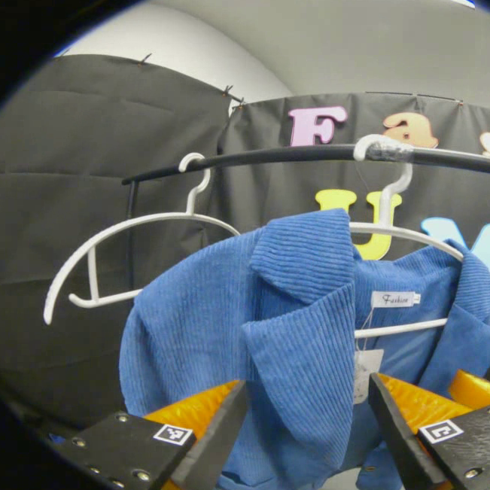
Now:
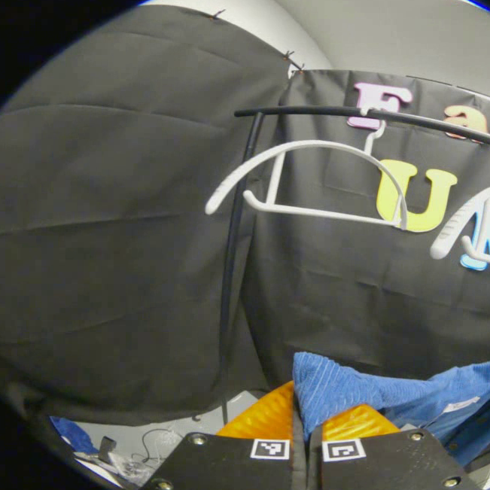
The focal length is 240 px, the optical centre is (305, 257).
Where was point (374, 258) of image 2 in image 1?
hidden
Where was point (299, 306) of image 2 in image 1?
hidden
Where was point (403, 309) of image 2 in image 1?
hidden
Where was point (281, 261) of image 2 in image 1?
hidden
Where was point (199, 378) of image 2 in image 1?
hidden
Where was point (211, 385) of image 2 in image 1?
hidden
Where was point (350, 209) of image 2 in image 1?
hidden
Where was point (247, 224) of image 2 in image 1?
hidden
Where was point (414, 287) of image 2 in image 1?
hidden
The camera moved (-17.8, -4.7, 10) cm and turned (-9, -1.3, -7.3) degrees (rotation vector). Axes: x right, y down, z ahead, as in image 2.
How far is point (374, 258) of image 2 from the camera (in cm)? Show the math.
In image 1: hidden, so can't triangulate
Depth ≈ 45.8 cm
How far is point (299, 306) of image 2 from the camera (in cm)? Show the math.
In image 1: hidden, so can't triangulate
Depth ≈ 51.5 cm
